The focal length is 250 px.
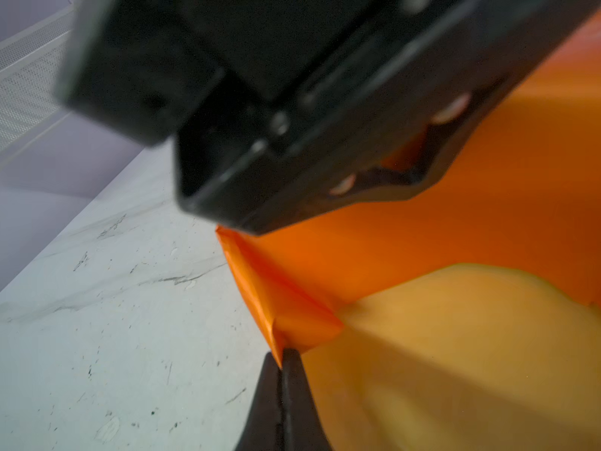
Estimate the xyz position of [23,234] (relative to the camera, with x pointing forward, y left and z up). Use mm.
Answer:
(405, 490, -15)

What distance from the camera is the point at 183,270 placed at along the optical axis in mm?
216

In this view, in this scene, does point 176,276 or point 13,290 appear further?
point 13,290

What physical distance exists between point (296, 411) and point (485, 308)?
0.100 m

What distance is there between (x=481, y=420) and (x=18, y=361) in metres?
0.371

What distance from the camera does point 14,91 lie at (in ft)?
0.954

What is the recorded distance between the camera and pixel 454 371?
11.2 centimetres

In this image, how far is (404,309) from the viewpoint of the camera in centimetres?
13.3

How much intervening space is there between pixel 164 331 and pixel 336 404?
134 millimetres

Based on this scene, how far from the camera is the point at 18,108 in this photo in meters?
0.305

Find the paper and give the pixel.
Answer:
(294, 313)

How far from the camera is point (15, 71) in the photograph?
28.0 centimetres

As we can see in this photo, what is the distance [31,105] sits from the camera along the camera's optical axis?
0.316 metres

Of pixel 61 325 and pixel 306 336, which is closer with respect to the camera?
pixel 306 336

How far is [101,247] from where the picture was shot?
30.8 cm

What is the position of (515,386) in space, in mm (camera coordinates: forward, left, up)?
(103, -80, -56)

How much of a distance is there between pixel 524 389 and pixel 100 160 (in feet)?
2.138

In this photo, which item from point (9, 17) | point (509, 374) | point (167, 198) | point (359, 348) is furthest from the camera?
point (9, 17)
